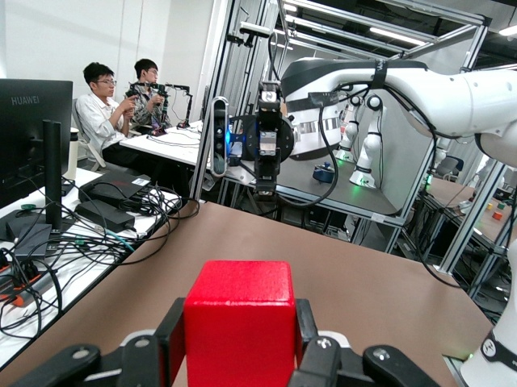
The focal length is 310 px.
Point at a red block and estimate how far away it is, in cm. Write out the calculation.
Position in the image: (239, 310)
Edge pixels: (185, 324), (295, 324)
Size in the image = 295 - 185 = 110 px
True size ~ 4.8 cm
Distance from the camera = focal length * true size / size in the image = 310 * 4.8 / 110 = 13.5 cm
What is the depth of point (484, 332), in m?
1.04
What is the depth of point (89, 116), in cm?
243.5
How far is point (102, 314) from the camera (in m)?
0.70
